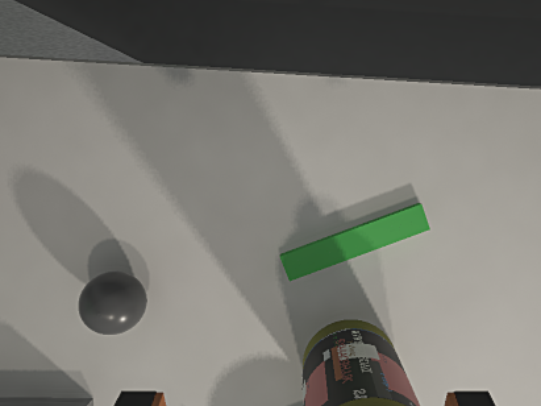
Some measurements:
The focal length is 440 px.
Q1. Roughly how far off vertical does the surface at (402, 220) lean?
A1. 89°.

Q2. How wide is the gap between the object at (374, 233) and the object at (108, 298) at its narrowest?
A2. 9 cm.

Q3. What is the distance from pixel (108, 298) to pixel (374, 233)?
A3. 17 cm.

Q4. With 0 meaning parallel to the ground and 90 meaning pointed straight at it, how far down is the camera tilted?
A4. 81°.

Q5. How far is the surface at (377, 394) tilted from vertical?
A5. 0°.

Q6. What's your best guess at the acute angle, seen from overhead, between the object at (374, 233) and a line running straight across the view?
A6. 21°.

